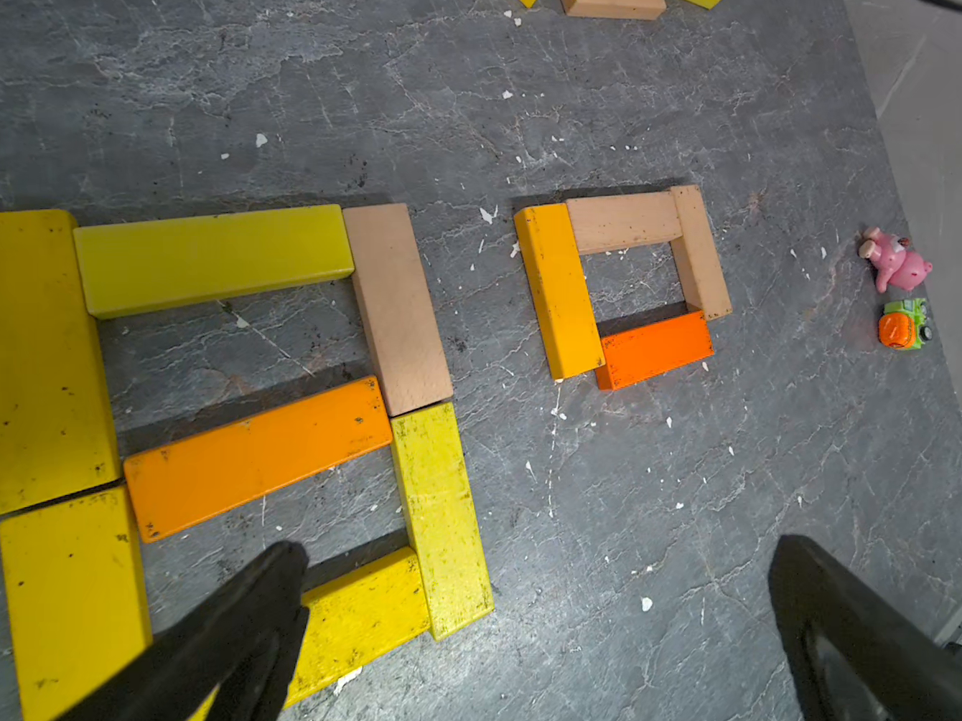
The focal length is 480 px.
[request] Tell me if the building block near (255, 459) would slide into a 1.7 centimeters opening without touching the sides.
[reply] No.
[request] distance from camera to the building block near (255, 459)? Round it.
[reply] 7 inches.
